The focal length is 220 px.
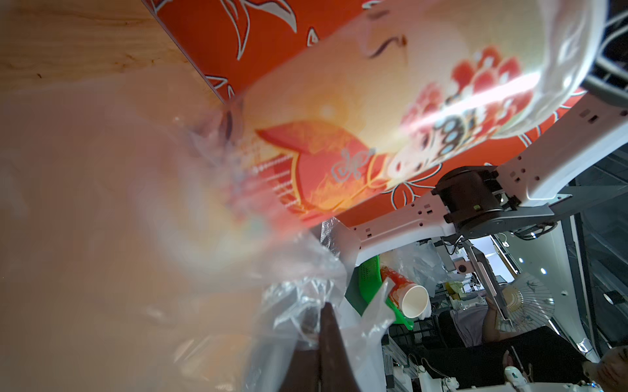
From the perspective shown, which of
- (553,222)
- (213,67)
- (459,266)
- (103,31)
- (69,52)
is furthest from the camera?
(459,266)

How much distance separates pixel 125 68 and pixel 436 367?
121.2 cm

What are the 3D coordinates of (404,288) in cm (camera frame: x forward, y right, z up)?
(61.7, 24.3, -26.0)

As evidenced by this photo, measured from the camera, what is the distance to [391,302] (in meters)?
0.680

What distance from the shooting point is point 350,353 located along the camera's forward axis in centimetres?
10.8

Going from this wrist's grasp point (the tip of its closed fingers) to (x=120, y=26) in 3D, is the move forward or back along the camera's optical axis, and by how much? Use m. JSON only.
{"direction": "forward", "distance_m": 0.296}

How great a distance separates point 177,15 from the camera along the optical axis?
0.533 metres

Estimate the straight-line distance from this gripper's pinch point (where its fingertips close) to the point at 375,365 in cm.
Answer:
70.9

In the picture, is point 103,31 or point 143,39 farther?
point 143,39

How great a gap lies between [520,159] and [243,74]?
618 millimetres

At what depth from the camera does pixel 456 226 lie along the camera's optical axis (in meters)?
0.367

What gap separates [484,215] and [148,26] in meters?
0.706

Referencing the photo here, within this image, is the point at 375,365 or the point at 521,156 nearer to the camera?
the point at 521,156

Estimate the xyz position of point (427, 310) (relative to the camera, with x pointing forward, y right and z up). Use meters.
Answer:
(0.655, 0.325, -0.337)

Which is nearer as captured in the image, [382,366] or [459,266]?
[382,366]

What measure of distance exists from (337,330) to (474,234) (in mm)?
385

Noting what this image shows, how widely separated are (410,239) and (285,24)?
1.722ft

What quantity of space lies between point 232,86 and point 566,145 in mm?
677

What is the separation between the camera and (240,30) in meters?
0.534

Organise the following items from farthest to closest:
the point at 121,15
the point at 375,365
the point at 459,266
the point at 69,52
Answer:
the point at 459,266, the point at 375,365, the point at 121,15, the point at 69,52

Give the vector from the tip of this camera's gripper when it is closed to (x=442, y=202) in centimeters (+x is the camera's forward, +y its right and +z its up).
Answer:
(29.6, 22.0, 2.9)

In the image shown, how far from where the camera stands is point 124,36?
388 mm

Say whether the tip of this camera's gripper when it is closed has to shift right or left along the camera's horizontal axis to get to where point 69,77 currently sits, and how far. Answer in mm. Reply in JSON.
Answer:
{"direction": "left", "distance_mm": 330}

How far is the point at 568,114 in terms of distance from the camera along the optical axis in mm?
271

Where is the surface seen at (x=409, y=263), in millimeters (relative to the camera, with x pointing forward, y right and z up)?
(726, 301, -229)

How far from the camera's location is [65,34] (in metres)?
0.309

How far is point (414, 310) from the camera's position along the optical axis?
0.623m
